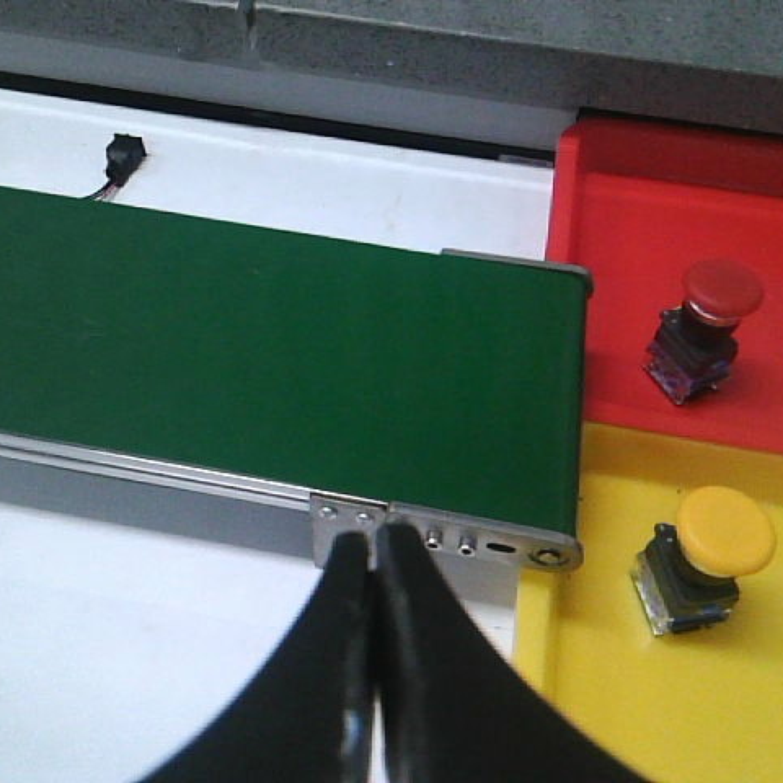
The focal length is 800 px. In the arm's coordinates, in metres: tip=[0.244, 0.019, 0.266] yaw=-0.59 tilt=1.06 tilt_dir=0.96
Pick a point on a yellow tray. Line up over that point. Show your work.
Yellow tray: at (780, 692)
Spot straight below the gripper: below the image
Error right in the image ~ 0.173 m
Error up in the image ~ 0.067 m
Image right, in the arm's axes = (cos(yaw), sin(yaw)) = (cos(-0.59), sin(-0.59)) = (0.831, -0.556)
Image up, in the arm's axes = (-sin(yaw), cos(yaw)) = (0.556, 0.831)
Move = error right * image right + error up * image up = 0.173 * (0.831, -0.556) + 0.067 * (0.556, 0.831) = (0.181, -0.041) m
New position = tip + move = (0.244, 0.019) + (0.181, -0.041) = (0.425, -0.022) m
Length of the move = sqrt(0.181**2 + (-0.041)**2) = 0.186 m
Lined up before moving (within 0.02 m)? 0.186 >= 0.02, so no
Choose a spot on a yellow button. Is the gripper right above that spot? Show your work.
Yellow button: at (726, 534)
Spot straight below the gripper: below the image
Error right in the image ~ 0.135 m
Error up in the image ~ 0.104 m
Image right, in the arm's axes = (cos(yaw), sin(yaw)) = (cos(-0.59), sin(-0.59)) = (0.831, -0.556)
Image up, in the arm's axes = (-sin(yaw), cos(yaw)) = (0.556, 0.831)
Move = error right * image right + error up * image up = 0.135 * (0.831, -0.556) + 0.104 * (0.556, 0.831) = (0.170, 0.011) m
New position = tip + move = (0.244, 0.019) + (0.170, 0.011) = (0.414, 0.030) m
Length of the move = sqrt(0.170**2 + 0.011**2) = 0.170 m
Lined up (within 0.02 m)? 0.170 >= 0.02, so no
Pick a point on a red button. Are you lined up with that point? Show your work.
Red button: at (723, 289)
Spot straight below the gripper: below the image
Error right in the image ~ 0.169 m
Error up in the image ~ 0.231 m
Image right, in the arm's axes = (cos(yaw), sin(yaw)) = (cos(-0.59), sin(-0.59)) = (0.831, -0.556)
Image up, in the arm's axes = (-sin(yaw), cos(yaw)) = (0.556, 0.831)
Move = error right * image right + error up * image up = 0.169 * (0.831, -0.556) + 0.231 * (0.556, 0.831) = (0.269, 0.098) m
New position = tip + move = (0.244, 0.019) + (0.269, 0.098) = (0.513, 0.117) m
Length of the move = sqrt(0.269**2 + 0.098**2) = 0.286 m
Lined up (within 0.02 m)? 0.286 >= 0.02, so no
